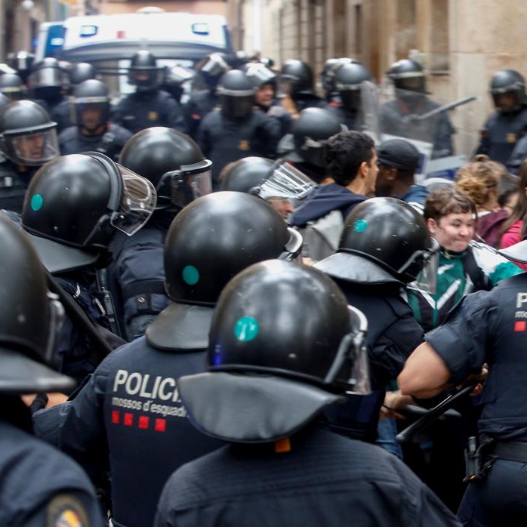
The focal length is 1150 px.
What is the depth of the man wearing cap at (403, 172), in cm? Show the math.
Endpoints: (401, 138), (401, 200)
Actual size ~ 32.6 cm
Apparent size = 200 - 138 = 62 px
Depth = focal length * actual size / apparent size = 1150 * 32.6 / 62 = 604.7 cm
